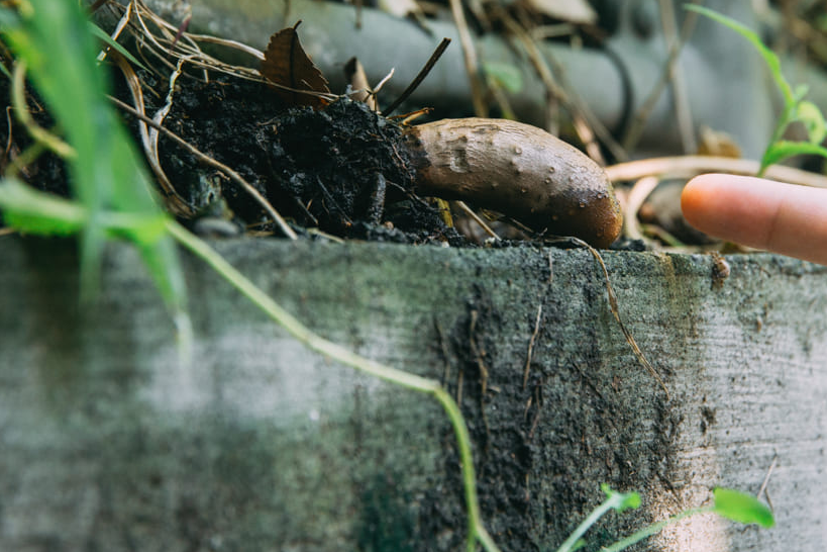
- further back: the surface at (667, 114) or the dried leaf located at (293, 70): the surface at (667, 114)
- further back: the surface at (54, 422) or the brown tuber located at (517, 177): the brown tuber located at (517, 177)
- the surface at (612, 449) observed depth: 26.8 cm
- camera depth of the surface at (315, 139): 27.4 cm
